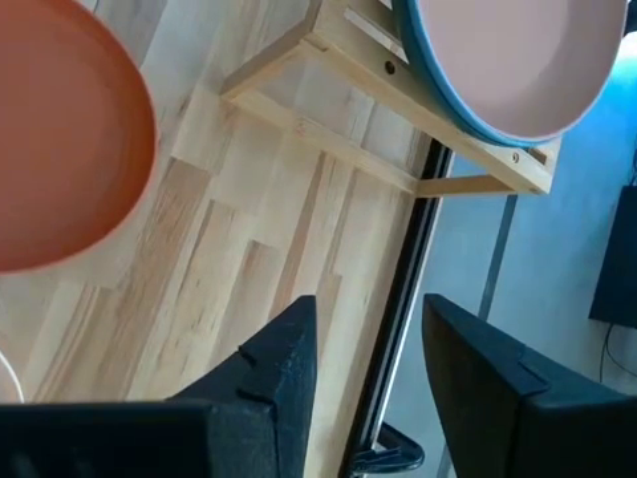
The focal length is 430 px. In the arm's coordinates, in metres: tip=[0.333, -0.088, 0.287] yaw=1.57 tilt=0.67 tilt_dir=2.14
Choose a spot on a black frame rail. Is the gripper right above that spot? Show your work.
Black frame rail: pixel (413, 252)
Spot straight below the gripper: (150, 255)
Offset right in the picture ≈ 0.286 m
Offset up in the picture ≈ -0.003 m
Picture right, in the arm's axes = (cos(yaw), sin(yaw)) = (cos(1.57), sin(1.57)) = (0.001, 1.000)
Picture up, in the arm's axes = (-sin(yaw), cos(yaw)) = (-1.000, 0.001)
Move = offset right × picture right + offset up × picture up = 0.286 × (0.001, 1.000) + (-0.003) × (-1.000, 0.001) = (0.003, 0.286) m
Target = tip + move = (0.333, -0.088) + (0.003, 0.286) = (0.336, 0.198) m
Distance to move = √(0.003² + 0.286²) = 0.286 m
Lined up (within 0.02 m)? 0.286 ≥ 0.02, so no
